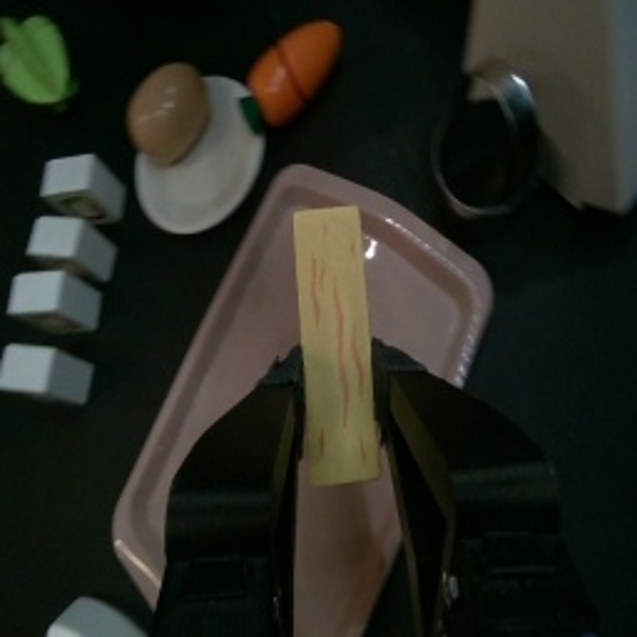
farther from lens, the egg block at pixel (332, 324) or the pale-pink plate at pixel (429, 304) ... the pale-pink plate
the egg block at pixel (332, 324) width across ... 22 mm
depth reading for the carrot at pixel (297, 70) ... 264 mm
